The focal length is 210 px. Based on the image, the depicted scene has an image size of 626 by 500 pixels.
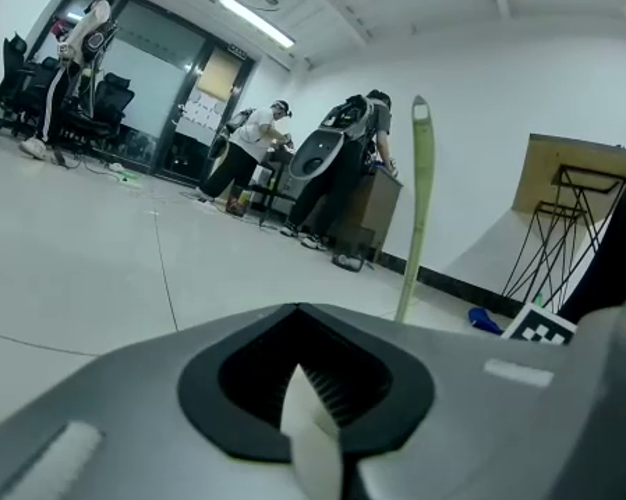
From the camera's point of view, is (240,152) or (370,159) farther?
(240,152)

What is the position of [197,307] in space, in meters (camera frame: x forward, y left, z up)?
(0.392, 0.228, -0.124)

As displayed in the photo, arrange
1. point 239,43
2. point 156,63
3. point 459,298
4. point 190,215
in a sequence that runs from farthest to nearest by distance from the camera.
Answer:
1. point 239,43
2. point 156,63
3. point 459,298
4. point 190,215

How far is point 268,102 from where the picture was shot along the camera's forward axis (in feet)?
9.804

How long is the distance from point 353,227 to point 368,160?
635mm

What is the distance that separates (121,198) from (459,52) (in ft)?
10.065

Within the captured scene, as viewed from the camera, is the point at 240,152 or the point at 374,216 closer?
the point at 374,216

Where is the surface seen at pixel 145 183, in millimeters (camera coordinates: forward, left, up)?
(1629, 1659, 597)

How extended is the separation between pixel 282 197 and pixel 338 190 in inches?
43.19

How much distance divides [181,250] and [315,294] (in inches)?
18.31

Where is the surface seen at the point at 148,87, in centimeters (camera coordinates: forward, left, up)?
(193.2, 243.6, 231.1)

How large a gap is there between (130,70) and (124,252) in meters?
3.534

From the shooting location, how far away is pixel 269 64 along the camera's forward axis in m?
2.723

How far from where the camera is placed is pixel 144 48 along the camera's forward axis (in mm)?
1586

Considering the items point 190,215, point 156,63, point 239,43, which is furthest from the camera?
point 239,43

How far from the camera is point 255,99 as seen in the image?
2.841 metres

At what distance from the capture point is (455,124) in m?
1.437

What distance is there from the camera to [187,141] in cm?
266.8

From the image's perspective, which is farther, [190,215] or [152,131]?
[152,131]

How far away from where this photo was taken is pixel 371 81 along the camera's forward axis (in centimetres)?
201.6

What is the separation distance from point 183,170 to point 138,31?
2430 mm

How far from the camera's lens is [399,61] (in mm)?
1760

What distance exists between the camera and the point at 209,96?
2564mm
